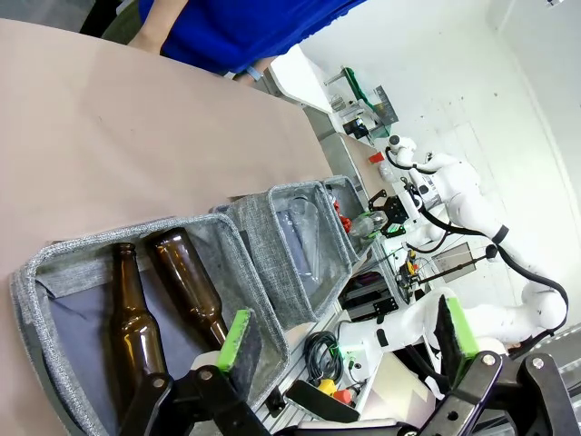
The surface at (193, 151) and the surface at (34, 92): which one is nearer to the camera?
the surface at (34, 92)
distance from camera to the surface at (566, 242) in m?
2.576 m
What's the distance to the surface at (465, 277) from the camera position in m?
3.253 m
I'd like to know the distance between the surface at (34, 92) and the surface at (193, 151). (in m)
0.292 m
For this image, determine the depth of the surface at (162, 325). (in m)
0.361 m
Who is nearer to the camera, the surface at (468, 247) or the surface at (326, 304)?
the surface at (326, 304)
So how far is the surface at (465, 277) from the surface at (566, 242) in m?
1.248 m
